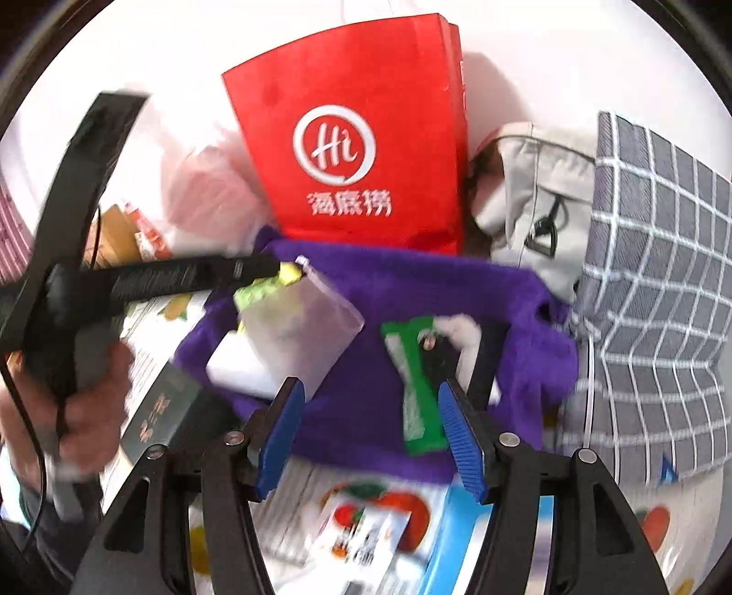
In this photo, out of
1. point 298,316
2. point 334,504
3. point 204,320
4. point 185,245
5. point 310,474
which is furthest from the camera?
point 185,245

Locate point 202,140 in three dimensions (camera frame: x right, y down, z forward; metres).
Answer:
(-0.229, -0.233, 0.280)

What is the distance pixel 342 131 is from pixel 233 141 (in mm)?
287

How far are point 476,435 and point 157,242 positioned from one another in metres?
0.421

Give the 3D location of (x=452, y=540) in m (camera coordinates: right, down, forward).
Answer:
(0.042, 0.121, 0.108)

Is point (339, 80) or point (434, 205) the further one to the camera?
point (434, 205)

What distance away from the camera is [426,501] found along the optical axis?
0.170 m

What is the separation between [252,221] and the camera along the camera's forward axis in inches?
13.69

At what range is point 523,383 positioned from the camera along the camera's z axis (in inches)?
7.54

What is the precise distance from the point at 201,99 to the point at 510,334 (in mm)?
576

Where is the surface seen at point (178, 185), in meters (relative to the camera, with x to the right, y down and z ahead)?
(-0.229, -0.150, 0.252)

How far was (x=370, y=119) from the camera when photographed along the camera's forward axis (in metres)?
0.204

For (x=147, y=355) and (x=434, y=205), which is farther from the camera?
(x=147, y=355)

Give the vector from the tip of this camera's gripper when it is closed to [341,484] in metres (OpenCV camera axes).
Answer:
(-0.024, 0.096, 0.058)

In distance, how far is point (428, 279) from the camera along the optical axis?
29.2 cm

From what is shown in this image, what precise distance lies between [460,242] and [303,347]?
19.9cm

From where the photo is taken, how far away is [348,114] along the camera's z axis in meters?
0.204

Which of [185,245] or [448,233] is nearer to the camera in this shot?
[448,233]

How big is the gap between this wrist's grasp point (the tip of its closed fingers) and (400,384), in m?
0.108

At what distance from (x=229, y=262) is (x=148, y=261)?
1.86 inches

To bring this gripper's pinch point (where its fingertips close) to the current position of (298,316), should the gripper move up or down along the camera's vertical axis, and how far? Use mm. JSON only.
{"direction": "up", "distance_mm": 32}

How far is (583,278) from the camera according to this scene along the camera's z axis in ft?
0.581

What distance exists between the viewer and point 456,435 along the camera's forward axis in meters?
0.089

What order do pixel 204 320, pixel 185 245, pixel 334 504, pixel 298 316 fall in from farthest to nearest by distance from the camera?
pixel 185 245 → pixel 204 320 → pixel 298 316 → pixel 334 504

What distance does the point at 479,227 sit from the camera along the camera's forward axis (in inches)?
11.46

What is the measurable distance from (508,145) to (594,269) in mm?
133

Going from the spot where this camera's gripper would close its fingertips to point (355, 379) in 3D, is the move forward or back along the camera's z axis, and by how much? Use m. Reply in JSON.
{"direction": "forward", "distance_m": 0.114}
